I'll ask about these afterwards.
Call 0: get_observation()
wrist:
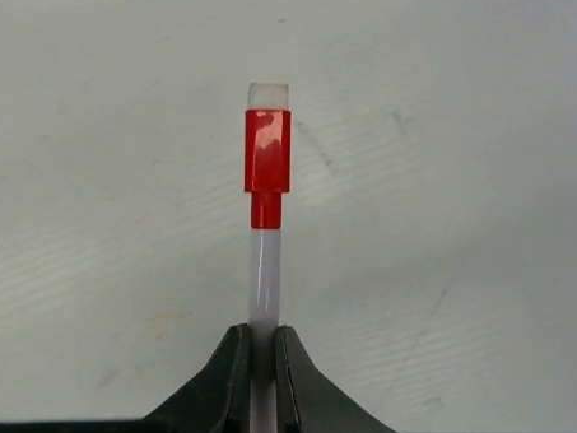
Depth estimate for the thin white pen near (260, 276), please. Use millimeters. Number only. 143
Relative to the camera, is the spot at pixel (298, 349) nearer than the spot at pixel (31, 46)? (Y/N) Y.
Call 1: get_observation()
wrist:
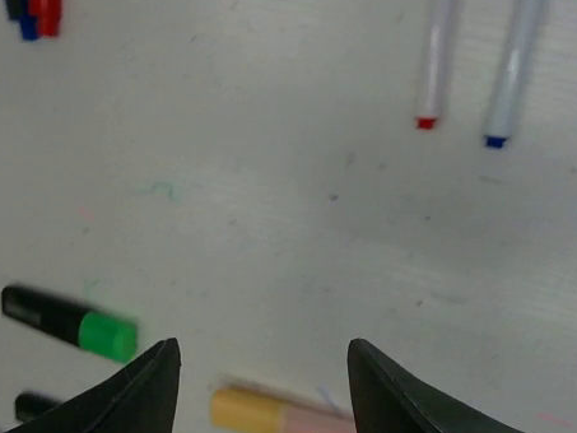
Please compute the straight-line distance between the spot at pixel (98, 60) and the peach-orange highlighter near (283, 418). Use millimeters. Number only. 223
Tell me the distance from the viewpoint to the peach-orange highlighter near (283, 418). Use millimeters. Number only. 270
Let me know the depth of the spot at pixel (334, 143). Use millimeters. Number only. 243
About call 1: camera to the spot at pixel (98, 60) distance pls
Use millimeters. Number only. 277
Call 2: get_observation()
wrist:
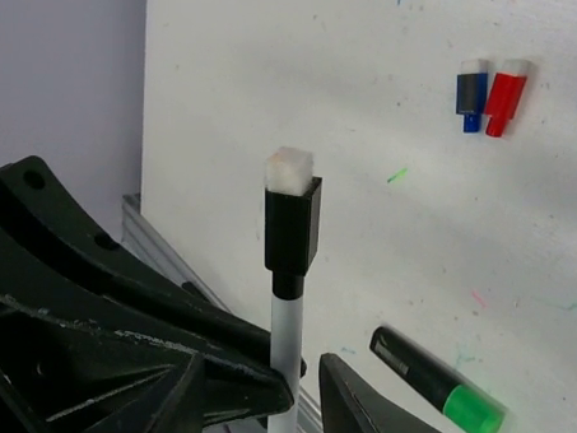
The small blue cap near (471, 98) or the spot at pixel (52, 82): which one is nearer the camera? small blue cap near (471, 98)
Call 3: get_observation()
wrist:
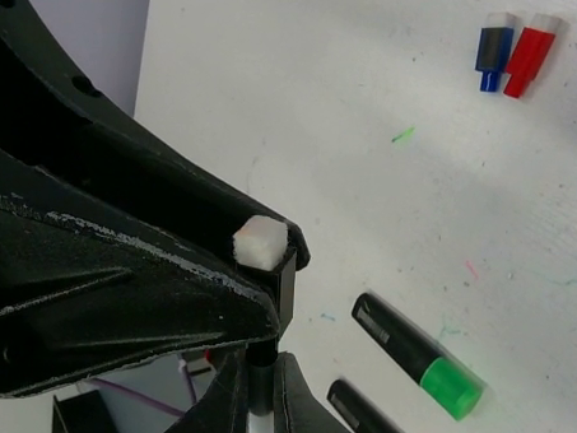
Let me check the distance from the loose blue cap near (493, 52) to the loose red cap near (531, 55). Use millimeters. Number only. 21
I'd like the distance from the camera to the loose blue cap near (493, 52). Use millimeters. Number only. 272
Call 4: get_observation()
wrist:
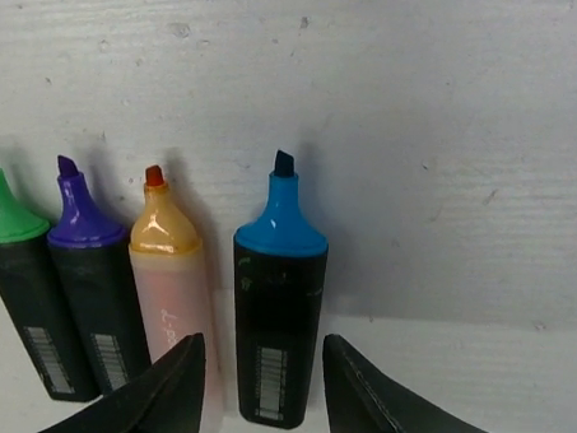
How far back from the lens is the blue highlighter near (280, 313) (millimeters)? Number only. 147
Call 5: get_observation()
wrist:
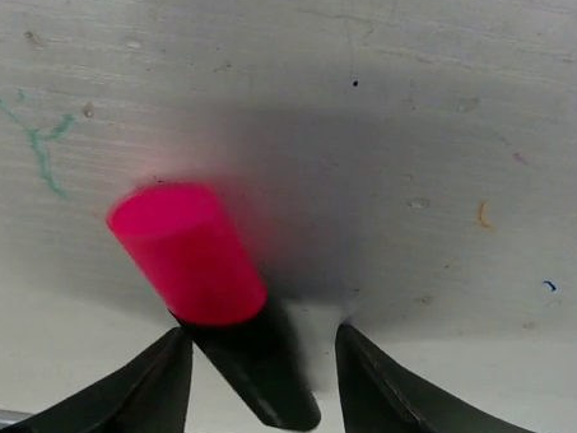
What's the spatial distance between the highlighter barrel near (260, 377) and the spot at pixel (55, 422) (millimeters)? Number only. 68
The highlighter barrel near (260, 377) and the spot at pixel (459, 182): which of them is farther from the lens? highlighter barrel near (260, 377)
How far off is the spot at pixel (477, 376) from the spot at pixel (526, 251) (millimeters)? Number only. 57
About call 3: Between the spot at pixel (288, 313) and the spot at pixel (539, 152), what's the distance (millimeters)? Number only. 201
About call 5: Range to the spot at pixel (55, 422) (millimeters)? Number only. 75
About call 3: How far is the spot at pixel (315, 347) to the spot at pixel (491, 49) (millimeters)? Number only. 267
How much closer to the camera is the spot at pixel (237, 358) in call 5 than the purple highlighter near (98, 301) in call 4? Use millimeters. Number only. 32
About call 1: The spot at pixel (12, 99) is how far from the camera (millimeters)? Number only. 302
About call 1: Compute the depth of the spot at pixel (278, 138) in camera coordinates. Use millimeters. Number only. 252
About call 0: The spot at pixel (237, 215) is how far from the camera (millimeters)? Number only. 225
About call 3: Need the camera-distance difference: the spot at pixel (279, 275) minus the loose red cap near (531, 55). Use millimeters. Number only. -136
